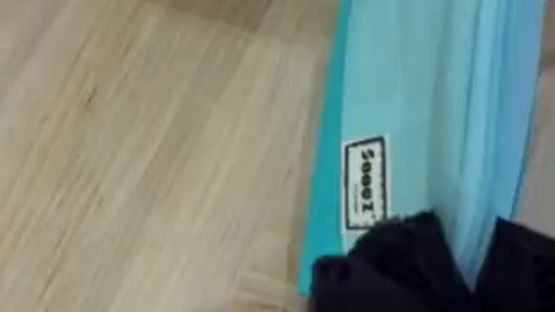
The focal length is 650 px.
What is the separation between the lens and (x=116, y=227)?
281 millimetres

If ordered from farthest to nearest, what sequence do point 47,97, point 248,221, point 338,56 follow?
1. point 47,97
2. point 248,221
3. point 338,56

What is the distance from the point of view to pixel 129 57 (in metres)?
0.308

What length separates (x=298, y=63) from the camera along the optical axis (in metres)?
0.300

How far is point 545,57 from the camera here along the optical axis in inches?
11.48

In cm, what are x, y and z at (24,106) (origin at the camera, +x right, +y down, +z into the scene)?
(-11.6, -2.3, 30.3)

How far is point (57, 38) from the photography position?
1.029 feet

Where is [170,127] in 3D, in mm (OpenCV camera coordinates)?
(-48, -13, 295)

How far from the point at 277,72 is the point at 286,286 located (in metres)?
0.098

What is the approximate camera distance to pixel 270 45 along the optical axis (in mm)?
304

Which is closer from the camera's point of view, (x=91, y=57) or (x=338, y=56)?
(x=338, y=56)

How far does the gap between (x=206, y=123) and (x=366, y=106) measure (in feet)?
0.289

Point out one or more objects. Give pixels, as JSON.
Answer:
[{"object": "bag", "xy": [438, 34]}]

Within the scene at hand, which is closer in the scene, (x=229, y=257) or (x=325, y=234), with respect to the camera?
(x=325, y=234)

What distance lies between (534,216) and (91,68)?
20.8cm

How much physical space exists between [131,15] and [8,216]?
0.109 meters

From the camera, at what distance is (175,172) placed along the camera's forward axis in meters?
0.287

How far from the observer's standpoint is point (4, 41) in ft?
1.034
